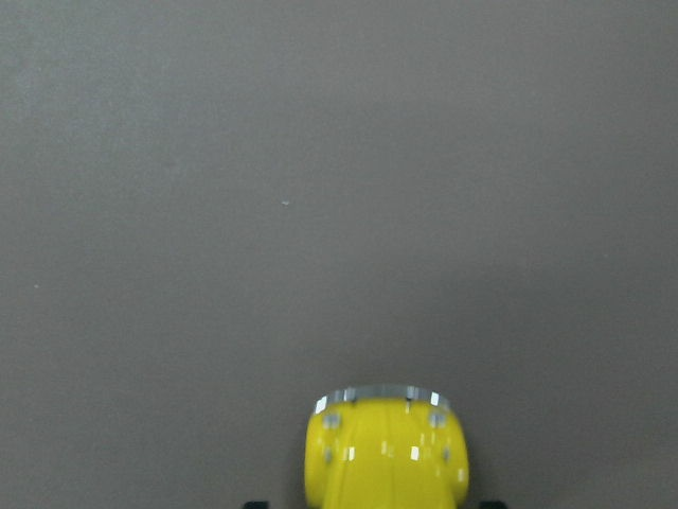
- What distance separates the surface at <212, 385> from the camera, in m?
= 0.168
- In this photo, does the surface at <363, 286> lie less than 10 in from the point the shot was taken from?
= Yes
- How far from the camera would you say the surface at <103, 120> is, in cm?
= 18.7
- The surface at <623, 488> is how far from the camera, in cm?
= 16.4
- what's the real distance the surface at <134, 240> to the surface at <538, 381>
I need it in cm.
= 15.2
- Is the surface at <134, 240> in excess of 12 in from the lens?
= No
